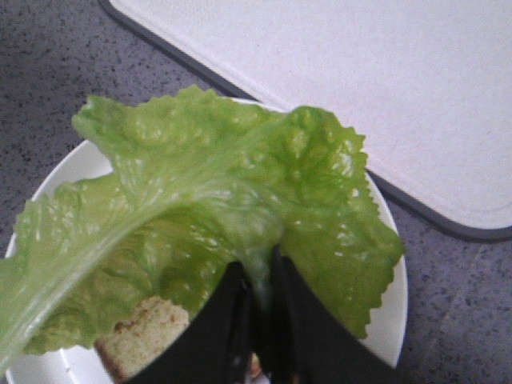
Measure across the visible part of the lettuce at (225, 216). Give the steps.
Actual span ≈ 12.8 cm
Edges: (17, 236), (374, 202)
Apparent span = √((374 − 17)² + (236 − 202)²) = 359 px
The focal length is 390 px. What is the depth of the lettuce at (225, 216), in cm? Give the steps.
Depth = focal length × actual span ÷ apparent span = 390 × 12.8 ÷ 359 = 13.9 cm
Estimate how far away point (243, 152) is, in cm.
13.7
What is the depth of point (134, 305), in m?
0.131
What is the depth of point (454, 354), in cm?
19.0
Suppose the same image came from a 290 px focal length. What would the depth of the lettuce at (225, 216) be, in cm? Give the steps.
Depth = focal length × actual span ÷ apparent span = 290 × 12.8 ÷ 359 = 10.3 cm
